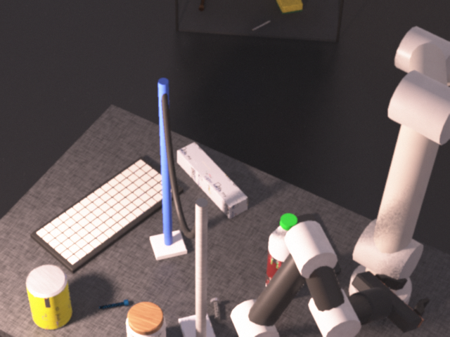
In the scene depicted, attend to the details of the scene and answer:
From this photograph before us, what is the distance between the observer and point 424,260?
2.145 m

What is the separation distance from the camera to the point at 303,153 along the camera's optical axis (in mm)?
3167

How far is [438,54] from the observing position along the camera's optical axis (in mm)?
2009

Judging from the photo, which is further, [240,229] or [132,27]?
[132,27]

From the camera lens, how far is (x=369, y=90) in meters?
3.353

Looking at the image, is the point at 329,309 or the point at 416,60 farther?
the point at 416,60

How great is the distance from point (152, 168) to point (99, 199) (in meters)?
0.139

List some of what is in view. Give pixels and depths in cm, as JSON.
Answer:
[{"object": "can", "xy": [49, 296], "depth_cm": 193.8}, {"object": "bolt", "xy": [216, 304], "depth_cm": 204.8}]

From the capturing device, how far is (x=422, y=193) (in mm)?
1853

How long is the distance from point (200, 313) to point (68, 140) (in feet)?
4.532

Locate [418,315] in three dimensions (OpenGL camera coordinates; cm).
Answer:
(32.8, -25.0, -183.6)

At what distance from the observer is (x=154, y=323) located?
1.909m

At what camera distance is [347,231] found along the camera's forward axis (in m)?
2.191

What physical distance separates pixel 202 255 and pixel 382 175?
55.85 inches

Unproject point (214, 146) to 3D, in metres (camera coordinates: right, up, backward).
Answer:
(-0.030, 0.065, -3.179)

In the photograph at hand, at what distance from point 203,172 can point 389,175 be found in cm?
50.2

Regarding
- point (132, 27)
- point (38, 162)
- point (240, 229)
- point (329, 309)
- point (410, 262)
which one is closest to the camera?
point (329, 309)

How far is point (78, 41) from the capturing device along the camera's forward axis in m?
3.482
